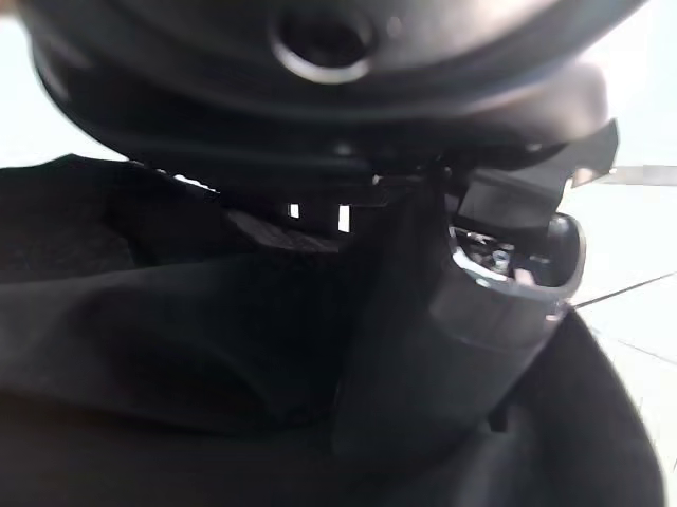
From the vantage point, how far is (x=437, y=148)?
0.07 metres

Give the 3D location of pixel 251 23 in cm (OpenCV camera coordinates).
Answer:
(-1.4, -3.3, 4.4)

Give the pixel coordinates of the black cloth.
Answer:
(160, 349)

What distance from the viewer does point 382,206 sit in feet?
0.32

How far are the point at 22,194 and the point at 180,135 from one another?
131 millimetres

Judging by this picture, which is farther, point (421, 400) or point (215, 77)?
point (421, 400)

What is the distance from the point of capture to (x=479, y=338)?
0.06 m

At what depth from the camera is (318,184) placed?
0.08 m

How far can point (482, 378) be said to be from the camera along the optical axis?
0.215 feet

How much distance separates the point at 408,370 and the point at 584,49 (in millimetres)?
62

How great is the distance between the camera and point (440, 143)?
6.9 cm

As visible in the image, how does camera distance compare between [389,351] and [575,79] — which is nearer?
[575,79]

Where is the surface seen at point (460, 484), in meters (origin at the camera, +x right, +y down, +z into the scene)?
(0.023, 0.048, 0.070)

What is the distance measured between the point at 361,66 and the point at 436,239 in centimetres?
3.4

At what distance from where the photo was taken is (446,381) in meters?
0.07

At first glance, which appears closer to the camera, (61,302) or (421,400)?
(421,400)

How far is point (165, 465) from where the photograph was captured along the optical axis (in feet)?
0.27
